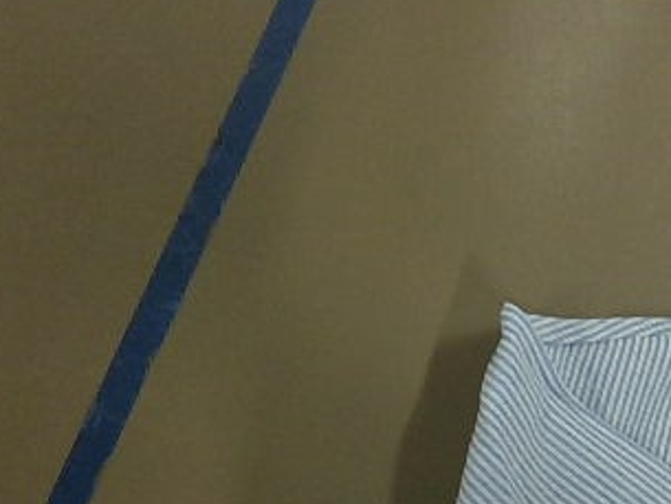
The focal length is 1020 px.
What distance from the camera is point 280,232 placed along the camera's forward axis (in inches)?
11.76

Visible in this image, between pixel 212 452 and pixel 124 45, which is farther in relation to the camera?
pixel 124 45

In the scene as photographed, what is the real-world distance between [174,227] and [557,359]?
0.378ft

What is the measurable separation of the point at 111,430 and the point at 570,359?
13.0cm

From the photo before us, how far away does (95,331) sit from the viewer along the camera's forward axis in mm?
288

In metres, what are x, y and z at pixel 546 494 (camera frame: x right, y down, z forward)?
(0.059, 0.069, 0.282)

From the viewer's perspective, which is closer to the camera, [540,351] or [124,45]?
[540,351]

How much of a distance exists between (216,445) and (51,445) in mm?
42

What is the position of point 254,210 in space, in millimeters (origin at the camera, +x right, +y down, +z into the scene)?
(-23, -12, 300)

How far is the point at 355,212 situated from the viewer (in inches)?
11.90

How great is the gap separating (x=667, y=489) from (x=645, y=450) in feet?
0.044

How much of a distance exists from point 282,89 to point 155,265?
6.4 cm

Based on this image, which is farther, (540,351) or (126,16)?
(126,16)

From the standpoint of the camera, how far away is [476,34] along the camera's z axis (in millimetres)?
320

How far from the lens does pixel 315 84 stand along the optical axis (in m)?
0.311

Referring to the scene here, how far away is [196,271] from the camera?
29.4 centimetres

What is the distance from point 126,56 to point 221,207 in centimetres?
5.1

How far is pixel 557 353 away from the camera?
0.294 metres

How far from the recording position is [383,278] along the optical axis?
29.8cm

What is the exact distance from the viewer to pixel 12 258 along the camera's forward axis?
291 mm

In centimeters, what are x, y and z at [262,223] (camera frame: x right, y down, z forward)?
(-2.0, -0.8, 29.9)
